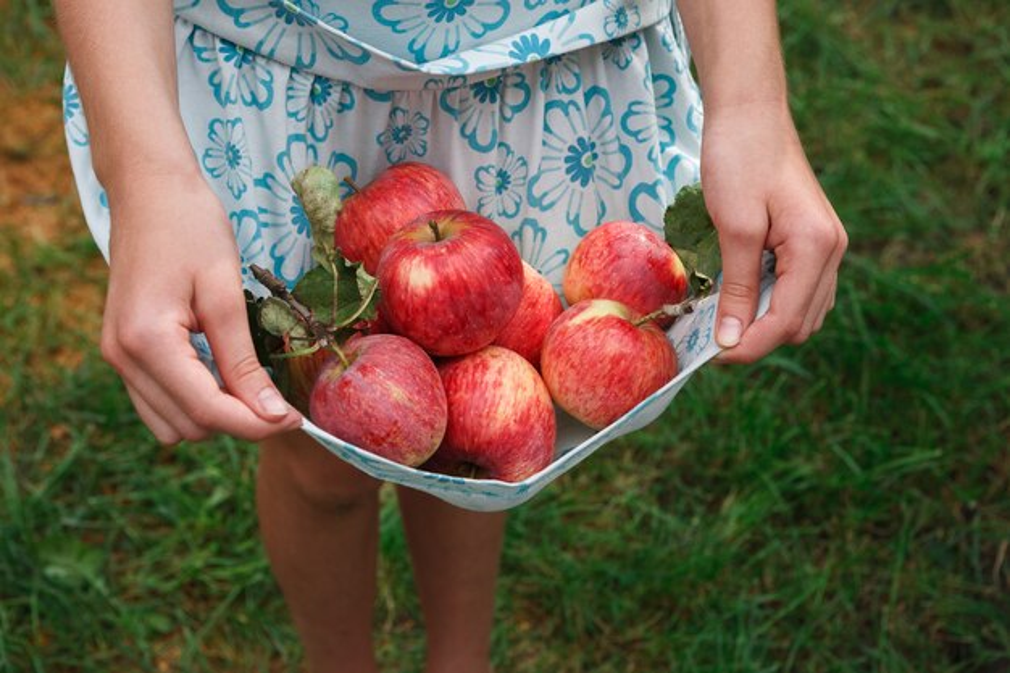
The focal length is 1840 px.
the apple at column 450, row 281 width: 7.3 centimetres
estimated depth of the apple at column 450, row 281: 88.9 centimetres
